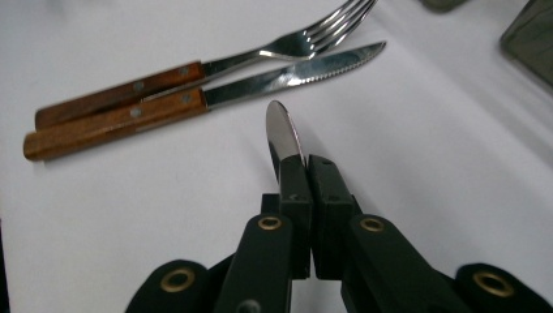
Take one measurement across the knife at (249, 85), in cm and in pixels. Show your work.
True span ≈ 19.9 cm
Opposite edges: (24, 150), (383, 48)
Span in the image = √((383 − 24)² + (150 − 48)²) = 373 px
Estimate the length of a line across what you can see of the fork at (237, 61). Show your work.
True span ≈ 17.9 cm
Opposite edges: (69, 120), (366, 16)
Span in the image = √((366 − 69)² + (120 − 16)²) = 315 px
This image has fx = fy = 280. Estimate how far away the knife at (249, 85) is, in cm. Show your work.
Depth = focal length × true span / span in the image = 280 × 19.9 / 373 = 14.9 cm
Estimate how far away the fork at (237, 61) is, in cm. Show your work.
Depth = focal length × true span / span in the image = 280 × 17.9 / 315 = 15.9 cm
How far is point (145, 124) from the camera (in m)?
0.15
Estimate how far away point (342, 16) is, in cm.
17.4
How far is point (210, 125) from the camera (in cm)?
15.3
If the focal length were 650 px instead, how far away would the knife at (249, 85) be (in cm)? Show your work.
Depth = focal length × true span / span in the image = 650 × 19.9 / 373 = 34.7 cm
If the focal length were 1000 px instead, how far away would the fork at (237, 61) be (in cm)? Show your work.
Depth = focal length × true span / span in the image = 1000 × 17.9 / 315 = 56.8 cm
